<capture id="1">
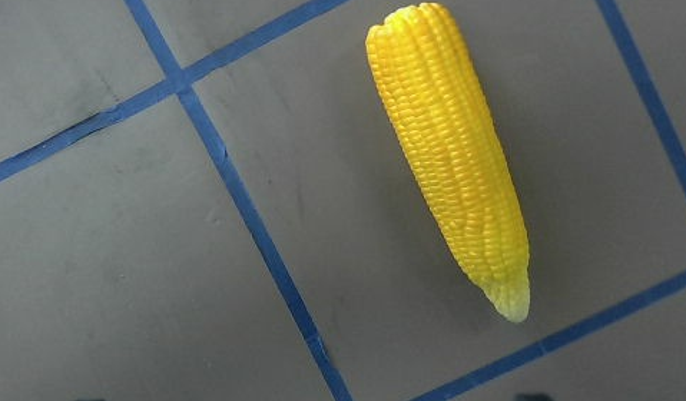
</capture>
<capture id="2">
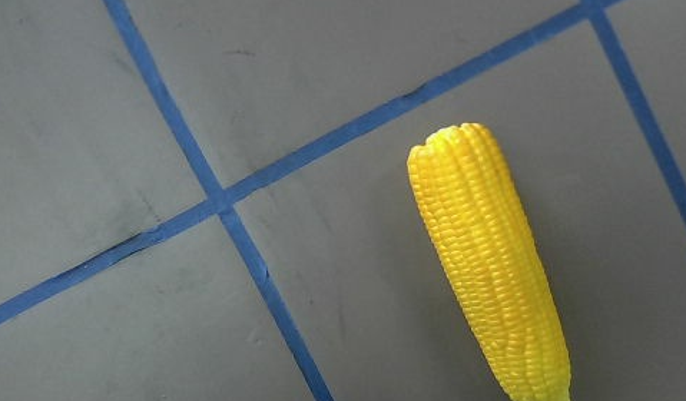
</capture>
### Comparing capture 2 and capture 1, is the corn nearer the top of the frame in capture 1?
yes

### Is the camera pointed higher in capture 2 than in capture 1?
yes

